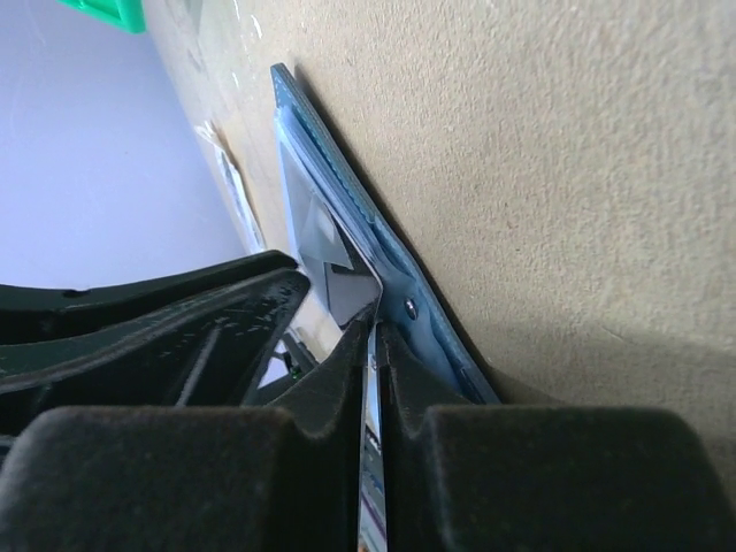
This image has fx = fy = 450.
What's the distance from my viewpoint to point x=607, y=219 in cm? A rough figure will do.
6

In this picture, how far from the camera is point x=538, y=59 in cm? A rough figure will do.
5

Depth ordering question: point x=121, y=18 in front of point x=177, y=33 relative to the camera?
Yes.

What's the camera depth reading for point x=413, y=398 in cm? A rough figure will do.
8

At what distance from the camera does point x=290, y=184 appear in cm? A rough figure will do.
15

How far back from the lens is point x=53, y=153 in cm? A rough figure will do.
57

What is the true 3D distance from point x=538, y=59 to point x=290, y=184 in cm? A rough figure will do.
11

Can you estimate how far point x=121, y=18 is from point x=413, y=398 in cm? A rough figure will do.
25

